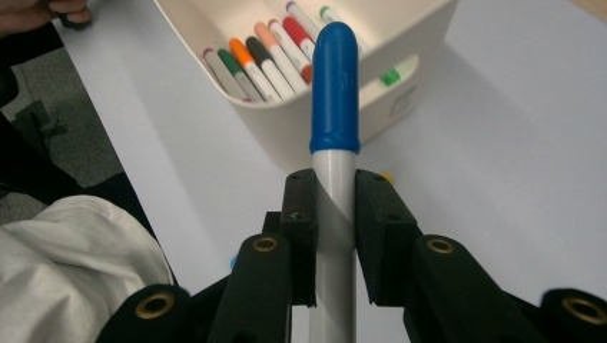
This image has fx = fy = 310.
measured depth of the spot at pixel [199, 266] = 29.4 cm.
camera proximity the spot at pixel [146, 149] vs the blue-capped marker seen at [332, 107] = The blue-capped marker seen at [332, 107].
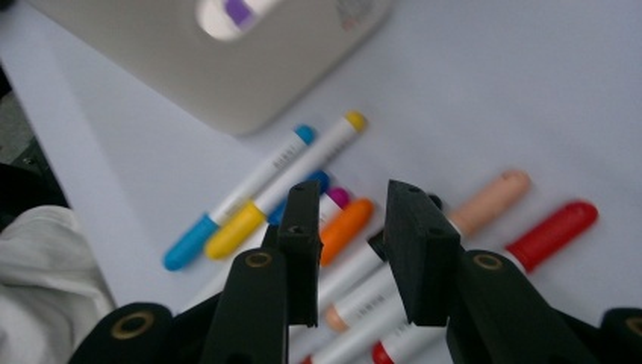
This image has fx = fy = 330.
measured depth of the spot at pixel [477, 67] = 21.2 cm.
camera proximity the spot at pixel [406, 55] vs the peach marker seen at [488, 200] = The peach marker seen at [488, 200].
